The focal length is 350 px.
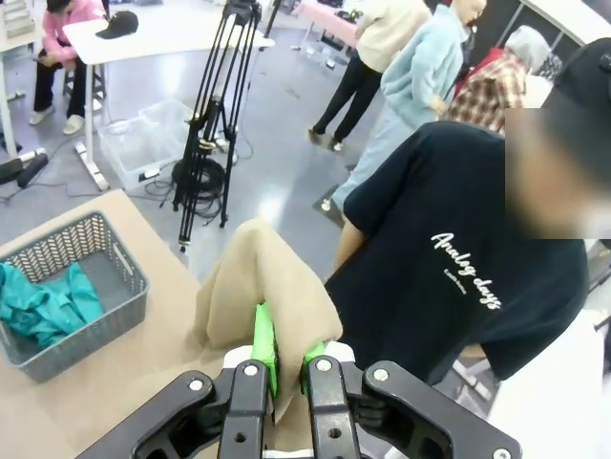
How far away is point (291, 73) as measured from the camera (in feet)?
12.44

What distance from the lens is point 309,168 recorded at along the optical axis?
105.18 inches

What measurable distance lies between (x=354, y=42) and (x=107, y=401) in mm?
4269

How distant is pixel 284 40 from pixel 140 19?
11.326 ft

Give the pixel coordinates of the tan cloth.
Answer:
(263, 276)

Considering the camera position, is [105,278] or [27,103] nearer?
[105,278]

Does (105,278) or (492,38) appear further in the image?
(492,38)

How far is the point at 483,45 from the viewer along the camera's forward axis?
5.30 metres

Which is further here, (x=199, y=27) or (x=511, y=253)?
(x=199, y=27)

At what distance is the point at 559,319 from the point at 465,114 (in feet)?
5.76

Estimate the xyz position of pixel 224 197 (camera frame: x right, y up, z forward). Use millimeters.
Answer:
(-431, 222, 1811)

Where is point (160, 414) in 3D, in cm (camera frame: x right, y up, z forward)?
(-4.0, -4.8, 8.1)

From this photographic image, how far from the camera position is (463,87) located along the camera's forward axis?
71.22 inches

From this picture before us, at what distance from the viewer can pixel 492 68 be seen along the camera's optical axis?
1.57 meters

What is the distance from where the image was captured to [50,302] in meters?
0.50

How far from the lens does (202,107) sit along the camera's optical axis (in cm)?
137.7

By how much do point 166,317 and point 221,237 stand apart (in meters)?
1.32

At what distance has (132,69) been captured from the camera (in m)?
2.88
